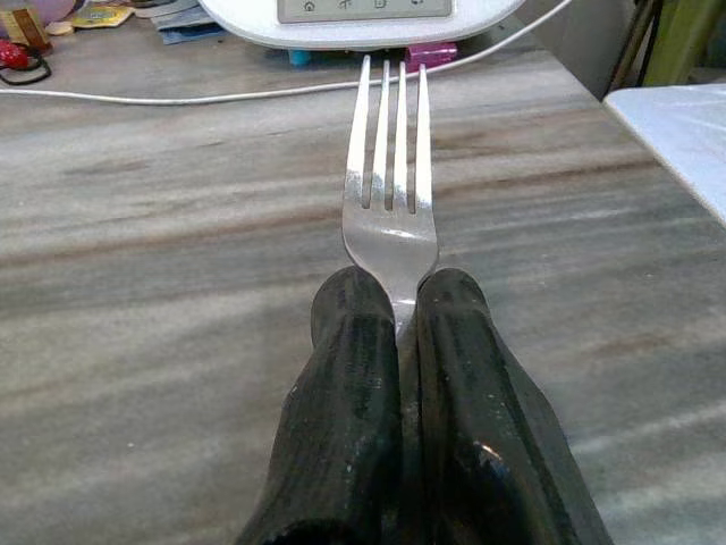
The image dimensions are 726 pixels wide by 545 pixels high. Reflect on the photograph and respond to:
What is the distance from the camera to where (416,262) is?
0.109m

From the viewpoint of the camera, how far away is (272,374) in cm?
13.8

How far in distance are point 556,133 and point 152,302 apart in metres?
0.208

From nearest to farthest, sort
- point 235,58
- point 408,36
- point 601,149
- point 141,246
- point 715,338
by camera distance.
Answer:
point 715,338 < point 141,246 < point 601,149 < point 408,36 < point 235,58

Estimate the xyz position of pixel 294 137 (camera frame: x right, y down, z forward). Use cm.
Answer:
(-3.6, -7.1, 25.1)

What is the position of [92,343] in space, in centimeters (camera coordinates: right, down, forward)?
(-8.8, 2.5, 15.1)

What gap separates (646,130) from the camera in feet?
0.784

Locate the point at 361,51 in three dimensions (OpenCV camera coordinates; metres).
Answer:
(0.000, -0.162, 0.344)

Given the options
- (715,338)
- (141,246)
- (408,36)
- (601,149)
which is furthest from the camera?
(408,36)

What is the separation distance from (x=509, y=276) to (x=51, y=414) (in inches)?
5.92

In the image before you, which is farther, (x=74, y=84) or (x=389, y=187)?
(x=74, y=84)

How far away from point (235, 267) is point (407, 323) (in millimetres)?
97

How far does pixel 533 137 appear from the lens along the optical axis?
0.777ft

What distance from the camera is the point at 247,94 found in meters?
0.294

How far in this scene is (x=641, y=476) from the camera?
0.111 metres

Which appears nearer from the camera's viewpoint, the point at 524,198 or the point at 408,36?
the point at 524,198

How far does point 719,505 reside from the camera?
10.5cm

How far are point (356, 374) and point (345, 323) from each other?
12mm

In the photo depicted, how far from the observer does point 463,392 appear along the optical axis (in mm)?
63

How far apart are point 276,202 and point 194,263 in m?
0.047

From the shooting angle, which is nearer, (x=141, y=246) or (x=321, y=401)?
(x=321, y=401)

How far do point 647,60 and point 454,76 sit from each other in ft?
1.384

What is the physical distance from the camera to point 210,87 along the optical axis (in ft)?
1.029
